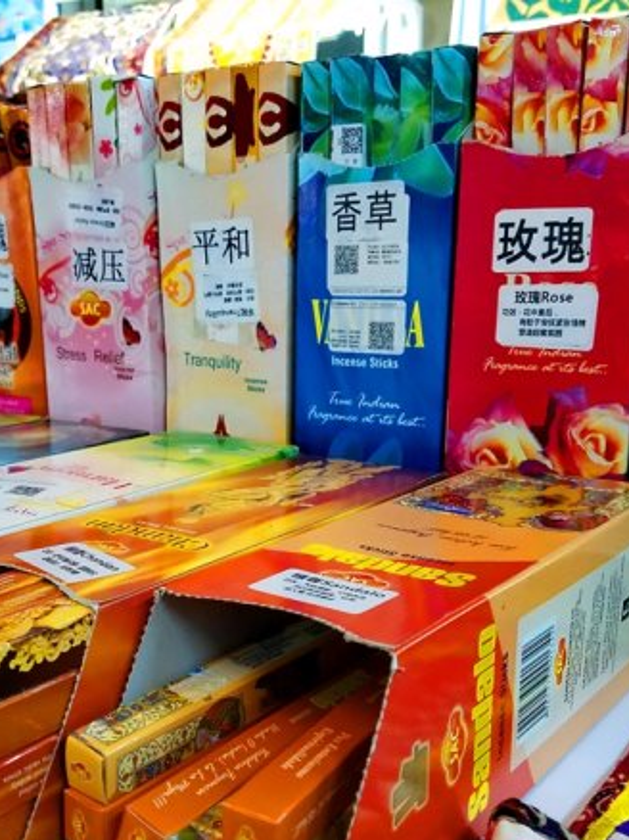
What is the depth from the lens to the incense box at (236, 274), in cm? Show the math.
Opposite edges: (229, 65), (219, 435)
Actual size across the view ≈ 19.9 cm
Apparent size = √((229 − 219)² + (435 − 65)²) = 370 px
Focal length ≈ 990 px
Depth = focal length × actual size / apparent size = 990 × 19.9 / 370 = 53.2 cm
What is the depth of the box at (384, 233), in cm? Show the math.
Opposite edges: (389, 54), (358, 459)
Actual size across the view ≈ 20.2 cm
Apparent size = √((389 − 358)² + (459 − 54)²) = 406 px
Depth = focal length × actual size / apparent size = 990 × 20.2 / 406 = 49.3 cm
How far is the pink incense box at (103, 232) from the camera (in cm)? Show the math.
Opposite edges: (94, 77), (108, 427)
Actual size across the view ≈ 20.2 cm
Apparent size = √((108 − 94)² + (427 − 77)²) = 350 px
Depth = focal length × actual size / apparent size = 990 × 20.2 / 350 = 57.1 cm
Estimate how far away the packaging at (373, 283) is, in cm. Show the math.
Opposite edges: (391, 55), (357, 461)
Actual size across the view ≈ 20.3 cm
Apparent size = √((391 − 357)² + (461 − 55)²) = 407 px
Depth = focal length × actual size / apparent size = 990 × 20.3 / 407 = 49.4 cm
